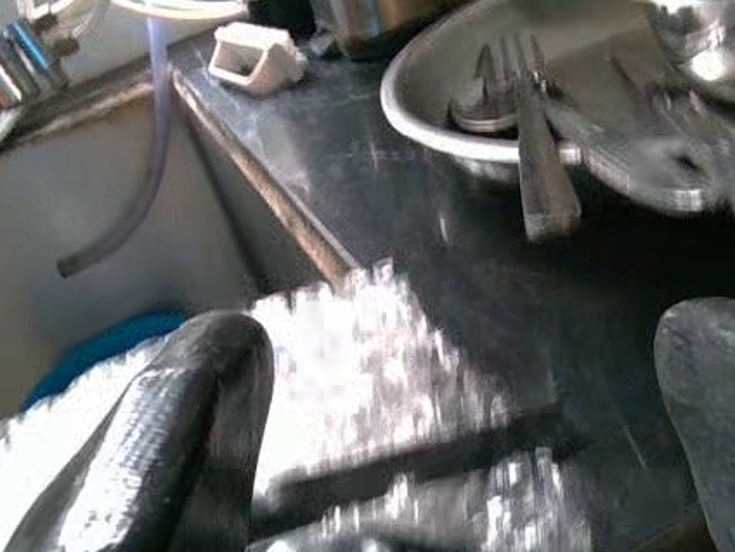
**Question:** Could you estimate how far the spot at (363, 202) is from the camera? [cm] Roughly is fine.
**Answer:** 25 cm

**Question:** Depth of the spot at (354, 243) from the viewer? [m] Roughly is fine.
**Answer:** 0.22 m

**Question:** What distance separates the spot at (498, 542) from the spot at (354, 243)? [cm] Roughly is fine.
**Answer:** 13 cm

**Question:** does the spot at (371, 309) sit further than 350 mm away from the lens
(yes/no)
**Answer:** no

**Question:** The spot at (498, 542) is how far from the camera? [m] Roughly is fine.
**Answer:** 0.11 m

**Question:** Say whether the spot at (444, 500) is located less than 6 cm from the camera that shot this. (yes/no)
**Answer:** no

